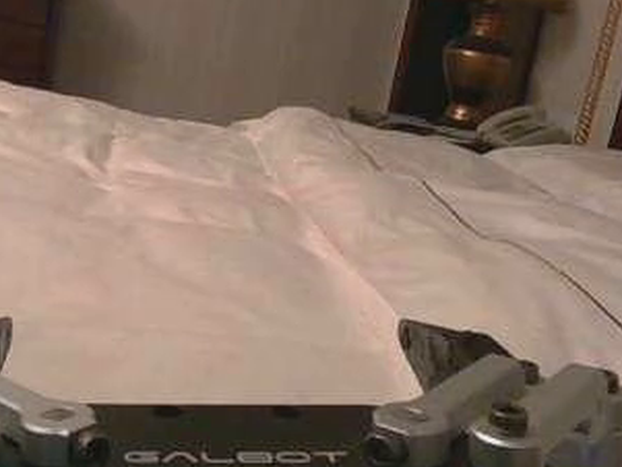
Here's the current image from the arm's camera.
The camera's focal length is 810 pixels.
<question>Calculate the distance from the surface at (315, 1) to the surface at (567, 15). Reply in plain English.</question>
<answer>Between the surface at (315, 1) and the surface at (567, 15), the distance is 4.8 ft.</answer>
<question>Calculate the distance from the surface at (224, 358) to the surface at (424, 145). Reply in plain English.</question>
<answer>Between the surface at (224, 358) and the surface at (424, 145), the distance is 3.7 ft.</answer>
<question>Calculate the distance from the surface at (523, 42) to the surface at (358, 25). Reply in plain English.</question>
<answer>Between the surface at (523, 42) and the surface at (358, 25), the distance is 4.2 ft.</answer>
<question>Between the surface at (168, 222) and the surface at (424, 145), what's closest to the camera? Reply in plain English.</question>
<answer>Looking at the surface at (168, 222) and the surface at (424, 145), the camera sits closer to the surface at (168, 222).</answer>
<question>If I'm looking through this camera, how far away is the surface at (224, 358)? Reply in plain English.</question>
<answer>The surface at (224, 358) lies at roughly 2.1 ft from the camera.</answer>
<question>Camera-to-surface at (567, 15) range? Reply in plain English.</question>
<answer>In camera coordinates, the surface at (567, 15) has a depth of 8.6 ft.</answer>
